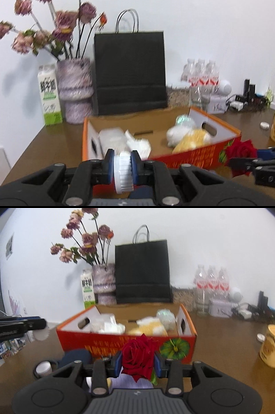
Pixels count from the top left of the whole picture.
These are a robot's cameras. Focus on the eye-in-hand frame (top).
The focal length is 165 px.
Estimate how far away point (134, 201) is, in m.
0.060
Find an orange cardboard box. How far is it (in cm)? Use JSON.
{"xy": [195, 158], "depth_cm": 27.4}
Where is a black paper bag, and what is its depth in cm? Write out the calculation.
Location: (130, 73)
Edge pixels: (93, 63), (165, 59)
Size in pixels = sqrt((165 - 93)**2 + (63 - 59)**2) = 72 px
True size ~ 25.8 cm
Depth = focal length * true size / size in pixels = 165 * 25.8 / 72 = 59.1 cm
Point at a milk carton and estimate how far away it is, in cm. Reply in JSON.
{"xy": [49, 97], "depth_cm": 58.6}
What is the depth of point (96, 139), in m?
0.413
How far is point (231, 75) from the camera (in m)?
0.735
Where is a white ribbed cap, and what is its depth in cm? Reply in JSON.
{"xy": [123, 172], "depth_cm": 12.2}
